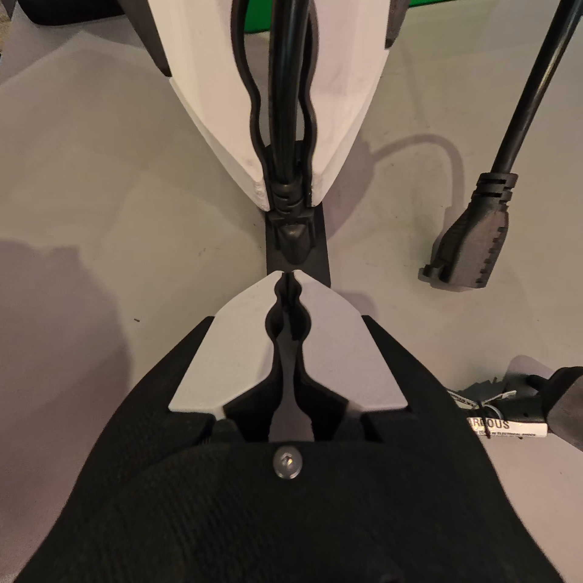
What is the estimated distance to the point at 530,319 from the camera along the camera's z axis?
0.154 meters

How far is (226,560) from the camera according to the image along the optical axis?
0.039 meters

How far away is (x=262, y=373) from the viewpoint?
74 mm

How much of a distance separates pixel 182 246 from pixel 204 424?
151 mm

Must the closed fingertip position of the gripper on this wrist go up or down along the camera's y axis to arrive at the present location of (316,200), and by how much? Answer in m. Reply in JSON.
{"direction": "up", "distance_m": 0.035}

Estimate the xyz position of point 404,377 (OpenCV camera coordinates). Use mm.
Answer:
(34, 26, 73)

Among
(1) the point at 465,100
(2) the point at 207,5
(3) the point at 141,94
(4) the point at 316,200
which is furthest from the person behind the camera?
(3) the point at 141,94

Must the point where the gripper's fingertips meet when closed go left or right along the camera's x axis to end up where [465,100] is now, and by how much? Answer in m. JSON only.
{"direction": "right", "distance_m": 0.149}

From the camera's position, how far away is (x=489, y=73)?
0.215 meters

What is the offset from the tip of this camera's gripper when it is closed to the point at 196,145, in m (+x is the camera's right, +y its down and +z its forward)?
(-0.080, -0.119, 0.064)

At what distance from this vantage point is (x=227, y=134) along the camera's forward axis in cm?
8.8

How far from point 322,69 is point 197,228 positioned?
5.42 inches

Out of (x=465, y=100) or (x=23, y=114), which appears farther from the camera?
(x=23, y=114)

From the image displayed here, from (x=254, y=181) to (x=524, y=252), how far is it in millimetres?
188

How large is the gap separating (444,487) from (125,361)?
17.9 cm

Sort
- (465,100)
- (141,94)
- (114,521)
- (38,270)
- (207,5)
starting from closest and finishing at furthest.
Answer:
(114,521) → (207,5) → (38,270) → (465,100) → (141,94)

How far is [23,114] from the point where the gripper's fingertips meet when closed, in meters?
0.314

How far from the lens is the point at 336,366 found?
76mm

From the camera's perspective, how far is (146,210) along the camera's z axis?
19.4cm

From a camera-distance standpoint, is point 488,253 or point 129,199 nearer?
point 488,253

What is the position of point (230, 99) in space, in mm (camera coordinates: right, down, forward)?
(-20, -65, 82)

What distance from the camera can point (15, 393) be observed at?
0.158m

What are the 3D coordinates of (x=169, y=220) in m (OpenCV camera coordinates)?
(-0.095, -0.055, 0.190)

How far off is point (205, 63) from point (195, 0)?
0.013 meters

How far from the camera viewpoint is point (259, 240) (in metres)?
0.181

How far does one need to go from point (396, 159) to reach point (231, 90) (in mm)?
159

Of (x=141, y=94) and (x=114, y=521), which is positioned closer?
(x=114, y=521)
